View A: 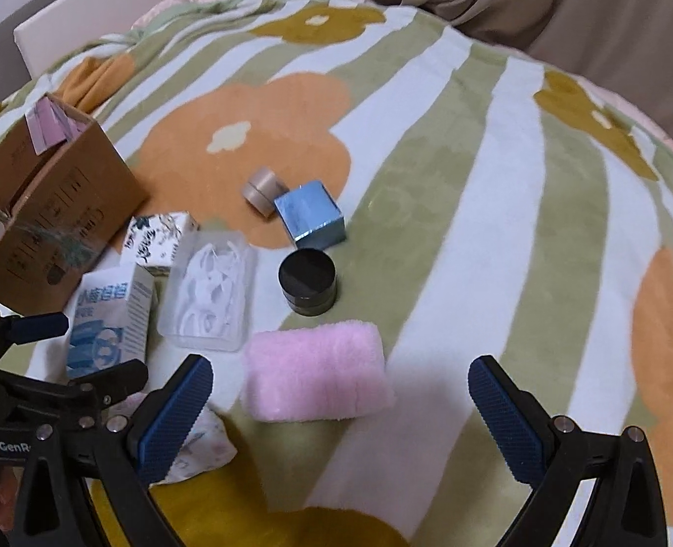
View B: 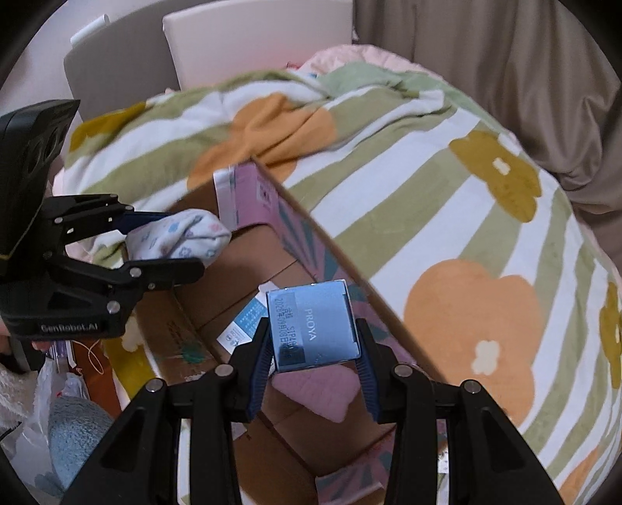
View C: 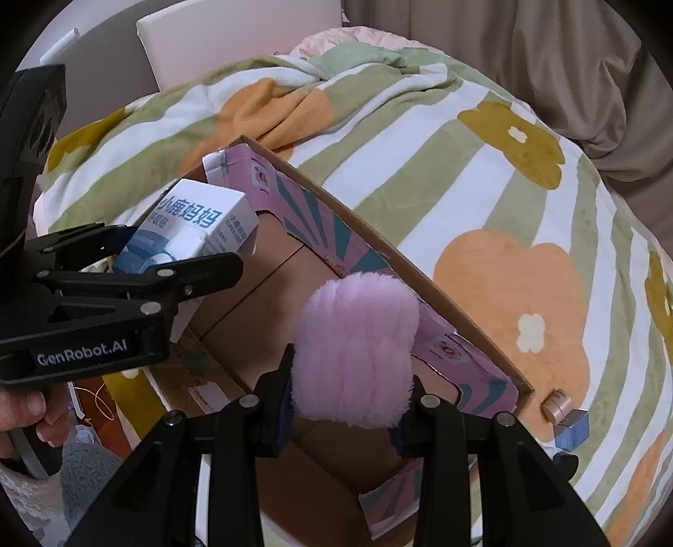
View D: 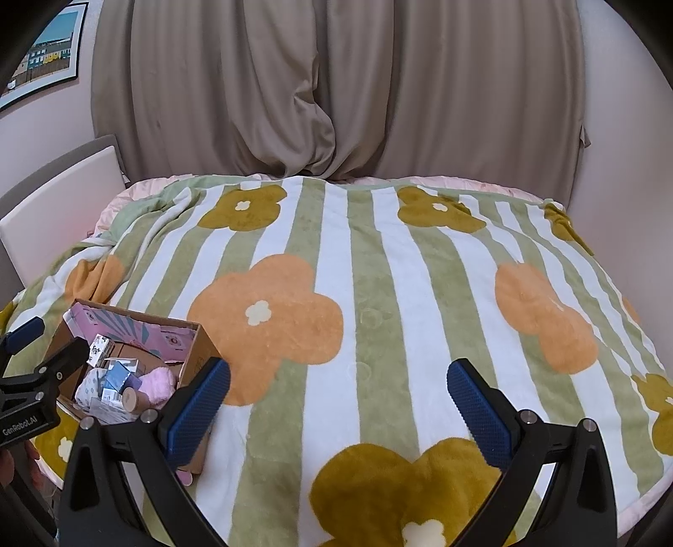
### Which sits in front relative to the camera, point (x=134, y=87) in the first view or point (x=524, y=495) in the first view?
point (x=524, y=495) in the first view

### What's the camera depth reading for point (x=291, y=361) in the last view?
35.4 cm

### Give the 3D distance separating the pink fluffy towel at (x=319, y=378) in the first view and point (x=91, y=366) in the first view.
15.4 cm

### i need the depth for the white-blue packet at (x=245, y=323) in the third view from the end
23.2 cm

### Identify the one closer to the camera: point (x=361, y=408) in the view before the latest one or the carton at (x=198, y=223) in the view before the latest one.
point (x=361, y=408) in the view before the latest one

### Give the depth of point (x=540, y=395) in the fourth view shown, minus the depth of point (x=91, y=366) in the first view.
12.6 cm

